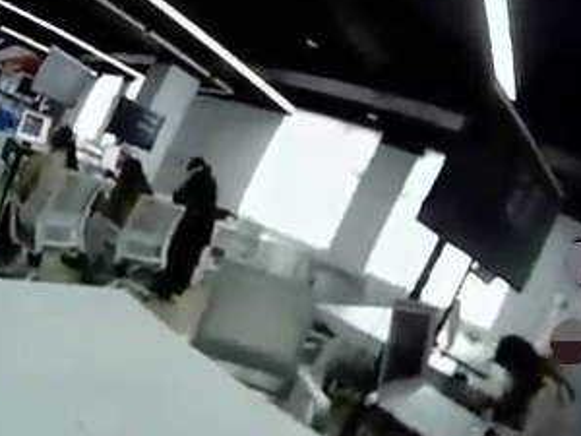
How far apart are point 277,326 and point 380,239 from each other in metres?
3.58

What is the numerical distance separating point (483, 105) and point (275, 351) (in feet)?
4.00

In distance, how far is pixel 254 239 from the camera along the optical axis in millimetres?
4573

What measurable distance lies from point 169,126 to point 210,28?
2.21 metres

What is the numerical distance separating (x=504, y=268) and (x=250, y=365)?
40.78 inches

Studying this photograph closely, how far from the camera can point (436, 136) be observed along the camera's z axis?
450.2cm

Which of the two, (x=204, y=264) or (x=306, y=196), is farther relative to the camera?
(x=306, y=196)

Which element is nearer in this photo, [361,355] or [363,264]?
[361,355]

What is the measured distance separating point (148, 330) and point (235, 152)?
212.35 inches

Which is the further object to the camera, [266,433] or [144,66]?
[144,66]

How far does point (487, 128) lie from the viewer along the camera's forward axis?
0.77 metres

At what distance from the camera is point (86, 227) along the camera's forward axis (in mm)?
3024

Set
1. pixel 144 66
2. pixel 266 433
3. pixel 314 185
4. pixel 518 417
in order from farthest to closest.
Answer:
pixel 144 66, pixel 314 185, pixel 518 417, pixel 266 433

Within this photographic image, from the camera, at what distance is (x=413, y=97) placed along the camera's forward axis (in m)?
4.15

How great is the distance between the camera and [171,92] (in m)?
6.11

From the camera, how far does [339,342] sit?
7.495 ft

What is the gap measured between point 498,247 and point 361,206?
14.220 feet

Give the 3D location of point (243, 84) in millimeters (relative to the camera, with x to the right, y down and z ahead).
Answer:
(-832, -2038, 6096)

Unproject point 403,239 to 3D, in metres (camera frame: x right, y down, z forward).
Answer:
(1.383, 0.258, 4.883)

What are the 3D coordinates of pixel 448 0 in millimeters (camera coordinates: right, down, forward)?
(955, -1583, 2468)

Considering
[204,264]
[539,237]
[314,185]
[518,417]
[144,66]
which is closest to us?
[539,237]

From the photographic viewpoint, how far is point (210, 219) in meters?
3.56

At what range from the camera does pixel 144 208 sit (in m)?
2.90
